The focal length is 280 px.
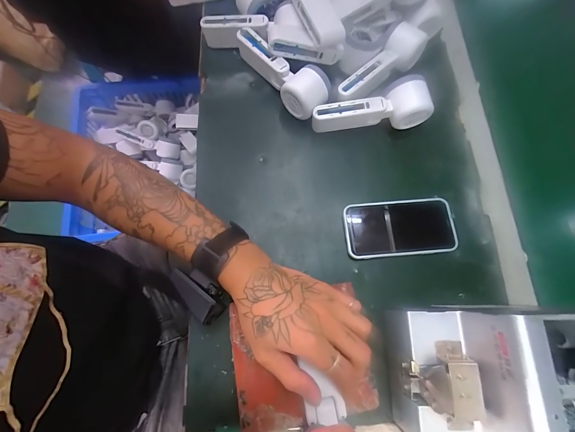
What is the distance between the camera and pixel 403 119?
392mm

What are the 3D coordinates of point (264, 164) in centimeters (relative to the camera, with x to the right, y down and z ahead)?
(-3.3, -7.4, 40.3)

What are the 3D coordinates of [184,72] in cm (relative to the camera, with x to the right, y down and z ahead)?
(-26.4, -37.0, 72.8)

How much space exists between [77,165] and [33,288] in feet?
0.406

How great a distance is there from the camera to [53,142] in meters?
0.282

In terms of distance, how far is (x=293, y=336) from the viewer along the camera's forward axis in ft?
0.818

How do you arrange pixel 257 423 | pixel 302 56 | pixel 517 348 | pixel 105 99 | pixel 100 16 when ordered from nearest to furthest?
pixel 517 348 → pixel 257 423 → pixel 302 56 → pixel 100 16 → pixel 105 99

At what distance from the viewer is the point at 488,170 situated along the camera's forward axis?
41.2cm

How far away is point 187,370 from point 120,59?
0.760 metres

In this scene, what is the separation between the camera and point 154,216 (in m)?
0.300

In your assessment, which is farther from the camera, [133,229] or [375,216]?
[375,216]

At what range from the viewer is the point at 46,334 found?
0.302m

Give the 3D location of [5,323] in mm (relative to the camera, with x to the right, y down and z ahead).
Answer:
(-217, 83, 219)

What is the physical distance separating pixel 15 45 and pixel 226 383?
1531 mm

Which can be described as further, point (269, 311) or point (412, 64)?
point (412, 64)

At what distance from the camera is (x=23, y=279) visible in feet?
0.793

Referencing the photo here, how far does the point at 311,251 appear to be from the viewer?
373 millimetres

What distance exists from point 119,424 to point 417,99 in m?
0.569

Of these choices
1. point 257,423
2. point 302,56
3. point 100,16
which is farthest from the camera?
point 100,16

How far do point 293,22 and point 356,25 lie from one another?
0.300ft

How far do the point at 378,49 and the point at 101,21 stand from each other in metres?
0.606

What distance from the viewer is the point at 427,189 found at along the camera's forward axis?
1.274 ft
